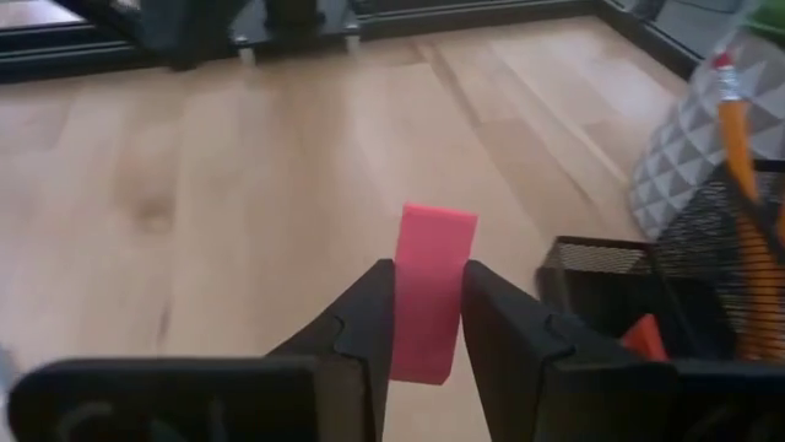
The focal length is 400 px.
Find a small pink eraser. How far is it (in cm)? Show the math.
Pixel: (437, 228)
Opposite edges: (411, 381), (441, 209)
Size in pixels = sqrt((441 - 411)^2 + (381 - 209)^2) = 175 px
Real size: about 4.8 cm
Distance from the camera = focal length * real size / size in pixels = 400 * 4.8 / 175 = 11.0 cm
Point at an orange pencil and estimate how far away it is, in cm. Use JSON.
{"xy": [758, 343], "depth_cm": 16.3}
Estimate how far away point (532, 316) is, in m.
0.07
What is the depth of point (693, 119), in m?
0.22
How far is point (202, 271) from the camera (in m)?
0.24
